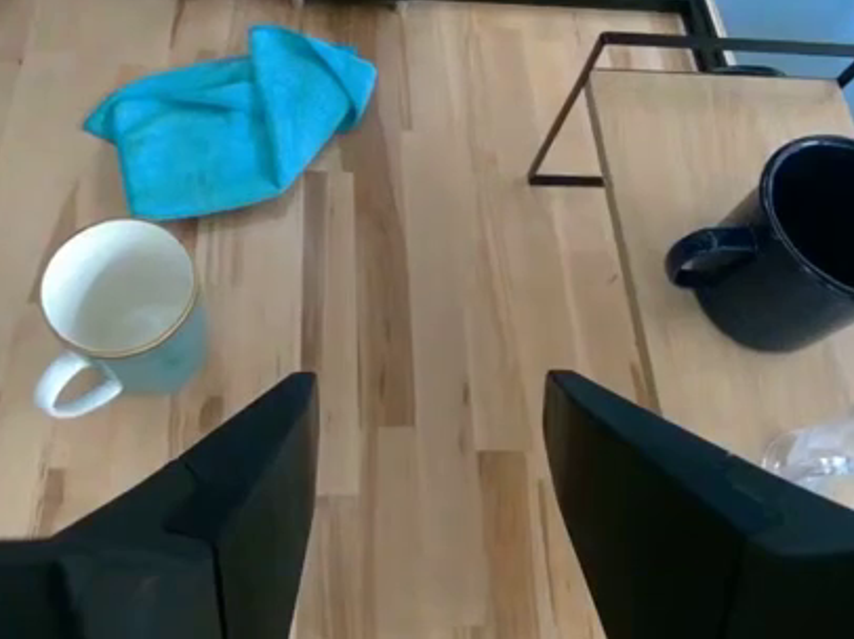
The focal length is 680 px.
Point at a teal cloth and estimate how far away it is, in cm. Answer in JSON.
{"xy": [226, 116], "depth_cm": 60.8}
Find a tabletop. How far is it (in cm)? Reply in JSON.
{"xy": [425, 282], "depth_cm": 57.9}
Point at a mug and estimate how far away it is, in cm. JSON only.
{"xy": [836, 246], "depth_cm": 39.7}
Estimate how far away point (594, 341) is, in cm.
57.0
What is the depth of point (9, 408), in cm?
49.9
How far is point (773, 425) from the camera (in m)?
0.39
